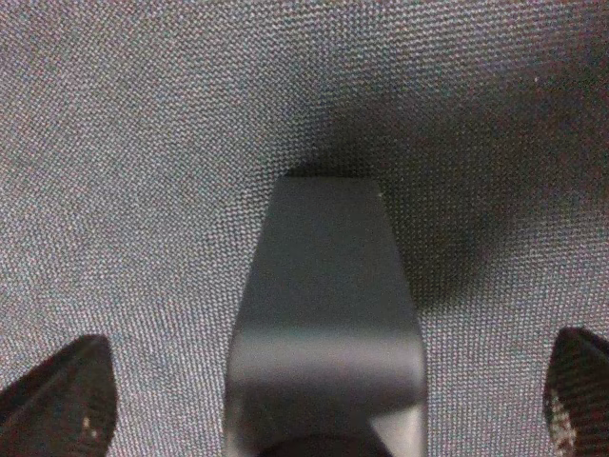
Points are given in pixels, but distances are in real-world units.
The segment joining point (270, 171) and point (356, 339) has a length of 4.0 inches.
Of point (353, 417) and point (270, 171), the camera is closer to point (353, 417).
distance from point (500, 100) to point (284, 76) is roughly 2.6 inches
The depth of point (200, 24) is 6.7 inches.
